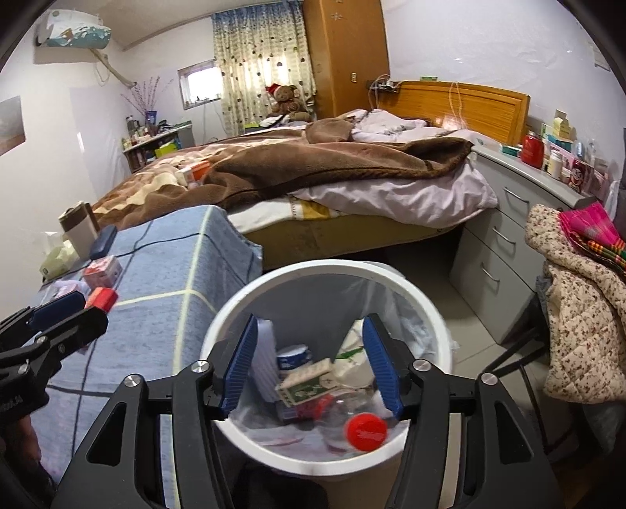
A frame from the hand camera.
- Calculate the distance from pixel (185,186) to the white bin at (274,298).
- Approx. 75.9 cm
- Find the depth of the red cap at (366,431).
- Approx. 13.5 cm
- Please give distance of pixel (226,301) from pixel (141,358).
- Approx. 18.2 cm
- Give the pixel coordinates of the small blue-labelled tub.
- (294,356)
